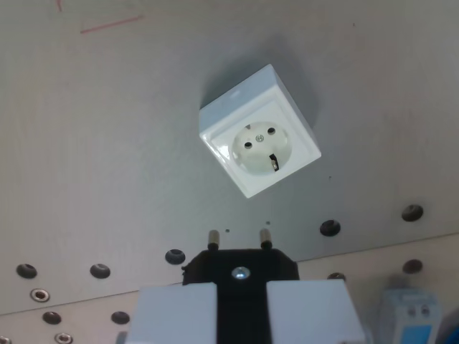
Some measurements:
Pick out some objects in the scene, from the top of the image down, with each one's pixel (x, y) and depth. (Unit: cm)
- white power socket: [256, 130], 29.2 cm
- white circuit breaker: [408, 316], 37.9 cm

